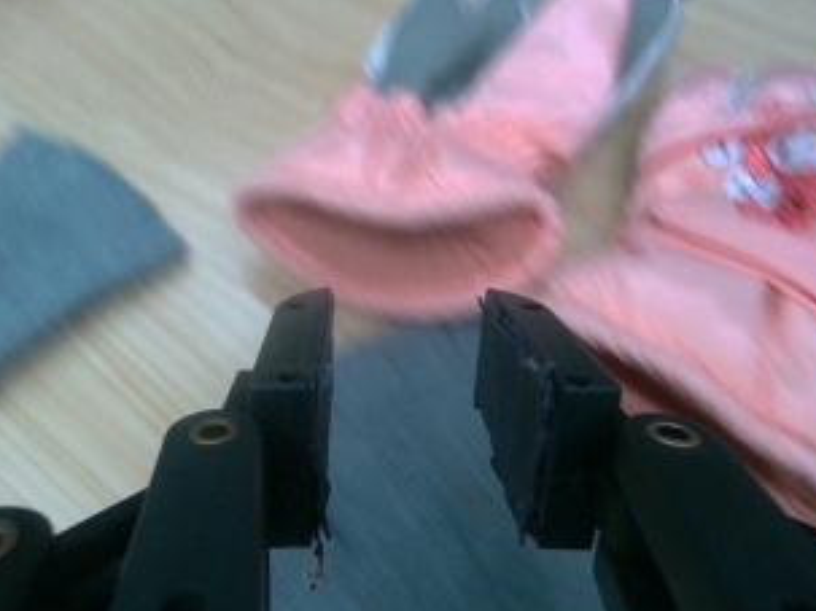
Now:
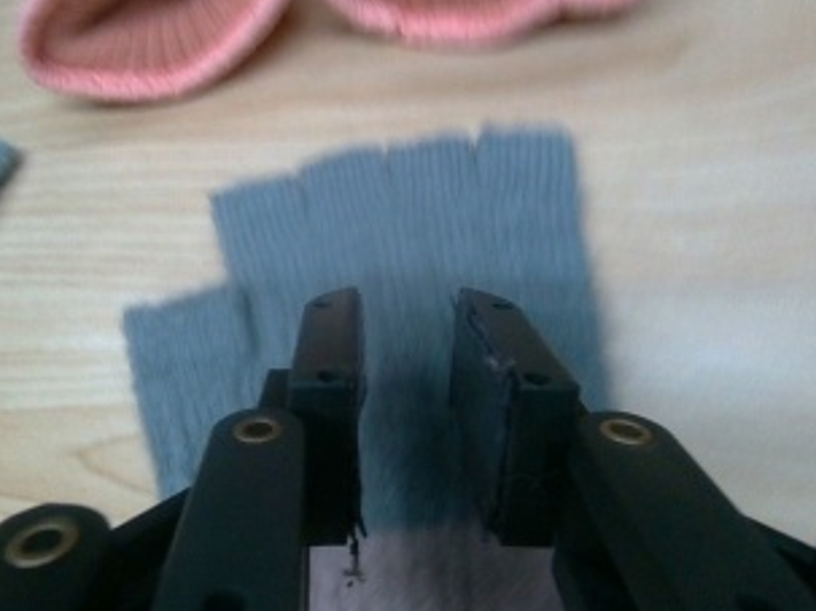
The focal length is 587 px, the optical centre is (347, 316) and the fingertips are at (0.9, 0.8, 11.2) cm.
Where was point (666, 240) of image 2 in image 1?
out of view
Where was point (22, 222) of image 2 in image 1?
[153, 328]
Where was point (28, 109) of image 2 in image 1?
[215, 201]
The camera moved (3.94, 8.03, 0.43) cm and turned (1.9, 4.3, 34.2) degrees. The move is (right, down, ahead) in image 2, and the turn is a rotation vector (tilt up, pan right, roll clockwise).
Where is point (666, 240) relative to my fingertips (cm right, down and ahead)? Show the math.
In image 1: out of view, so can't triangulate
Depth: about 13.6 cm
Right of the camera = (x - centre x) * depth / focal length = (666 - 347) * 13.6 / 587 = 7.4 cm
Down from the camera = (y - centre y) * depth / focal length = (240 - 316) * 13.6 / 587 = -1.8 cm
Offset = (right, down, depth) - fingertips = (7.4, -1.8, 13.6) - (0.9, 0.8, 11.2) = (6.5, -2.6, 2.4) cm
If I closed now, would that point be between the fingertips? no
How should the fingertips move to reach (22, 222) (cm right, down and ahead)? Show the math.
In image 1: (153, 328)
Lens distortion: small
Without the rotation = (153, 328) rotated by (-1.9, -4.3, -34.2) degrees = (152, 470)
Disparity in y = 470 - 222 = 248 px
Pixels from centre = 470 - 316 = 154 px
Depth = (focal length * move down - pixels from centre * move ahead) / disparity = (587 * 8.03 - 154 * 0.43) / 248 = (4713.61 - 66.22) / 248 = 4647.39 / 248 = 18.7 cm
Right of the camera = (x - centre x) * depth / focal length = (22 - 347) * 18.7 / 587 = -10.4 cm
Down from the camera = (y - centre y) * depth / focal length = (222 - 316) * 18.7 / 587 = -3.0 cm
Offset = (right, down, depth) - fingertips = (-10.4, -3.0, 18.7) - (0.9, 0.8, 11.2) = (-11.3, -3.8, 7.5) cm
If I closed now, would that point be between the fingertips? no
